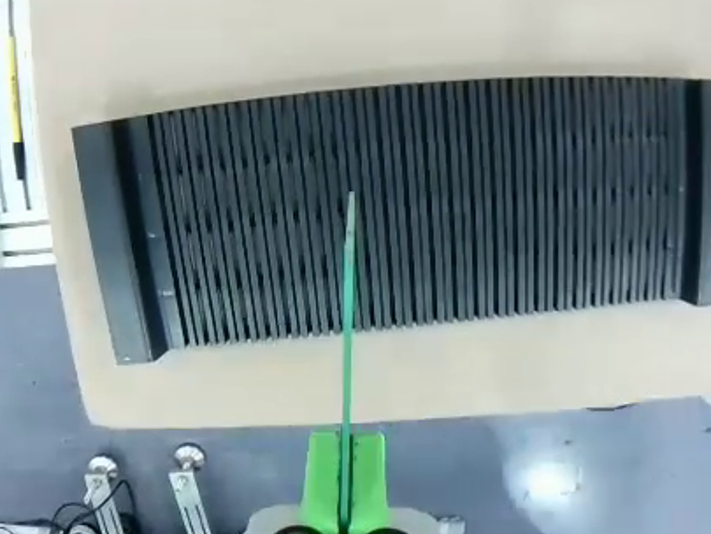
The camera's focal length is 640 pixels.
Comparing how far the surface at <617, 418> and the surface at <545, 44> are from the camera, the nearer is the surface at <545, 44>.
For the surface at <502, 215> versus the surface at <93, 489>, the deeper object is the surface at <93, 489>.
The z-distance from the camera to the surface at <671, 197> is 0.45m.
